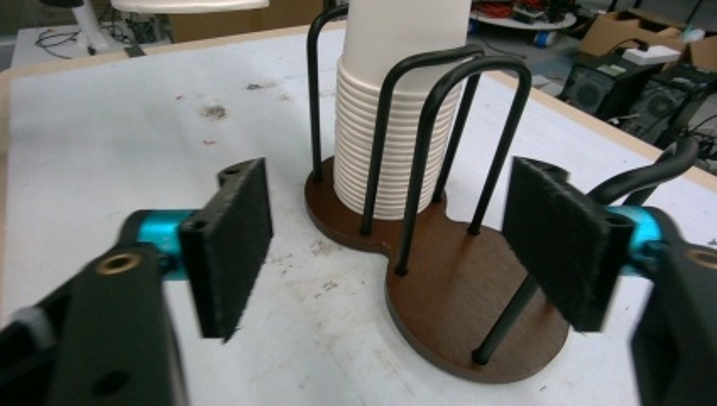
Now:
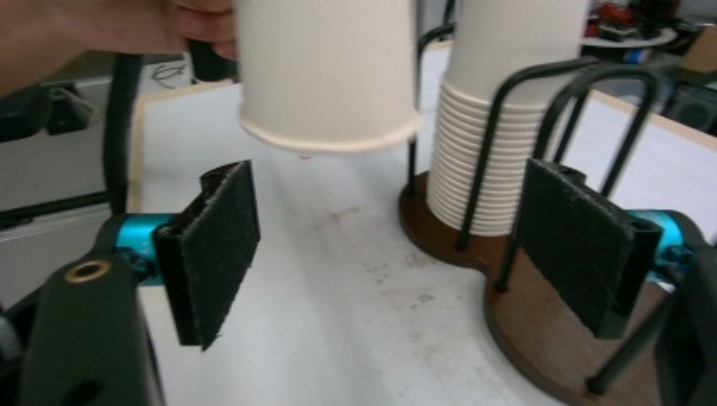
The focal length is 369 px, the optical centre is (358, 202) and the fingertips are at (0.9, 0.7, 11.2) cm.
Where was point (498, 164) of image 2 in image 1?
[392, 151]
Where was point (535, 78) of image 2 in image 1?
[422, 66]
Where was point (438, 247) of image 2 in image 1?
[344, 234]
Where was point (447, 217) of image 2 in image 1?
[351, 202]
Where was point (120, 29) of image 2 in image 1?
out of view
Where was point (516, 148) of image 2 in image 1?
[407, 134]
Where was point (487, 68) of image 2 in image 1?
[379, 54]
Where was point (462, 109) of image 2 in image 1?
[357, 95]
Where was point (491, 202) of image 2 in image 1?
[388, 187]
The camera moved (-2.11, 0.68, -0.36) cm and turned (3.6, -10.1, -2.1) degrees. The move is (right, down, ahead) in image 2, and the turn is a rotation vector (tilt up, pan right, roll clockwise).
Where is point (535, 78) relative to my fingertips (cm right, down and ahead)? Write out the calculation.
Same point in image 1: (422, 66)
Lens distortion: small
Corrected for the turn = (422, 66) rotated by (-3.6, 10.1, 2.1) degrees = (494, 90)
Shift in x = 494 − 535 = -41 px
Pixels from centre = 494 − 358 = 136 px
Depth = (focal length × move right − pixels from centre × move ahead) ÷ shift = (369 × (-2.11) − 136 × (-0.36)) ÷ (-41) = (-778.59 − (-48.96)) ÷ (-41) = -729.63 ÷ (-41) = 17.8 cm
Right of the camera = (x − centre x) × depth ÷ focal length = (535 − 358) × 17.8 ÷ 369 = 8.5 cm
Down from the camera = (y − centre y) × depth ÷ focal length = (78 − 202) × 17.8 ÷ 369 = -6.0 cm
From the fingertips = (right, down, depth) − fingertips = (8.5, -6.0, 17.8) − (0.9, 0.7, 11.2) = (7.6, -6.7, 6.6) cm
Between the fingers? no
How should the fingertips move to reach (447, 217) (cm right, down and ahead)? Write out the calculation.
Same point in image 1: (351, 202)
Lens distortion: small
Corrected for the turn = (351, 202) rotated by (-3.6, 10.1, 2.1) degrees = (416, 226)
Shift in x = 416 − 447 = -31 px
Pixels from centre = 416 − 358 = 58 px
Depth = (focal length × move right − pixels from centre × move ahead) ÷ shift = (369 × (-2.11) − 58 × (-0.36)) ÷ (-31) = (-778.59 − (-20.88)) ÷ (-31) = -757.71 ÷ (-31) = 24.4 cm
Right of the camera = (x − centre x) × depth ÷ focal length = (447 − 358) × 24.4 ÷ 369 = 5.9 cm
Down from the camera = (y − centre y) × depth ÷ focal length = (217 − 202) × 24.4 ÷ 369 = 1.0 cm
From the fingertips = (right, down, depth) − fingertips = (5.9, 1.0, 24.4) − (0.9, 0.7, 11.2) = (5.0, 0.3, 13.2) cm
Between the fingers? no
